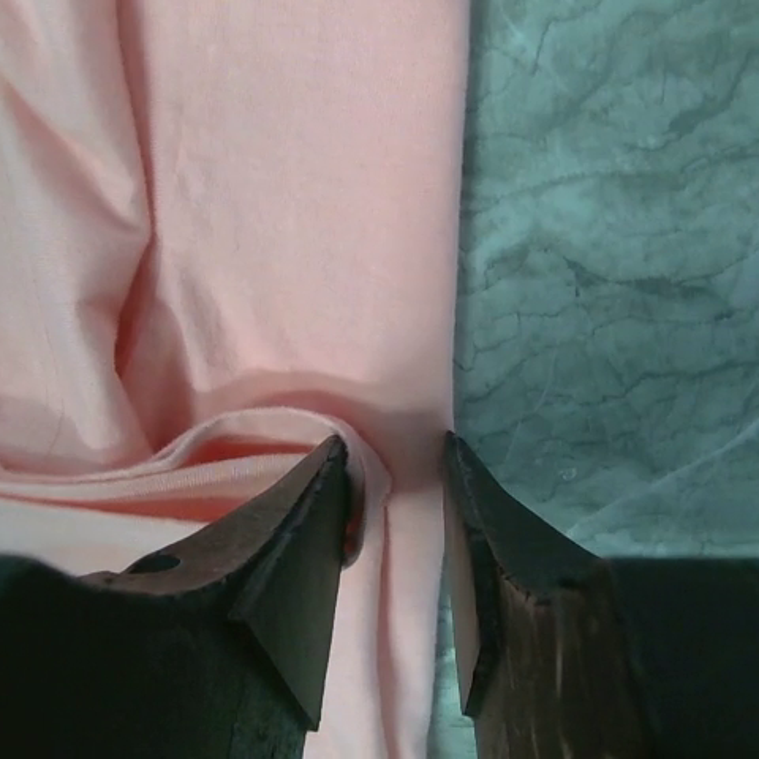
What forward distance along the tool axis separates the fingertips from the pink t-shirt near (263, 192)?
(a) 0.004 m
(b) 0.033 m
(c) 0.017 m
(d) 0.009 m
Answer:
b
Would the gripper have to move left or right to meet the pink t-shirt near (263, 192)?
(a) left
(b) right
Answer:
a
